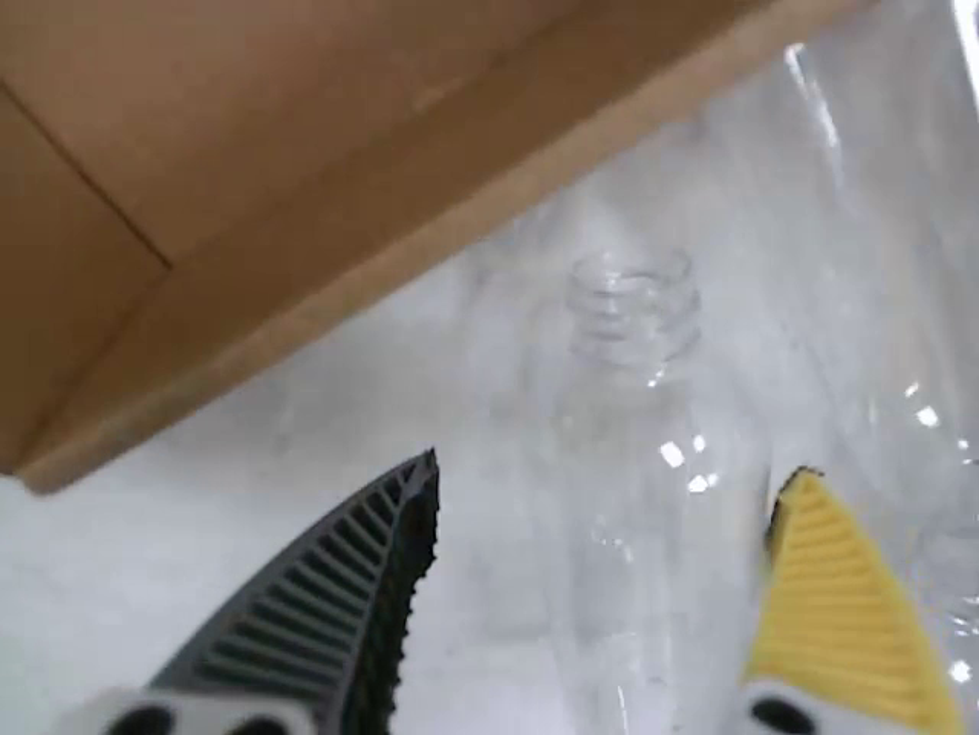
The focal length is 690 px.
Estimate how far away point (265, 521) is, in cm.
15.3
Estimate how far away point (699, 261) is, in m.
0.125
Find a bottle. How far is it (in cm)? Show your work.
Pixel: (650, 513)
Edge pixels: (545, 487), (765, 499)
Apparent span = √((765 − 545)² + (499 − 487)²) = 220 px
Actual span ≈ 4.8 cm
Distance from the camera = focal length × actual span ÷ apparent span = 690 × 4.8 ÷ 220 = 15.1 cm
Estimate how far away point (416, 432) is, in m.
0.142
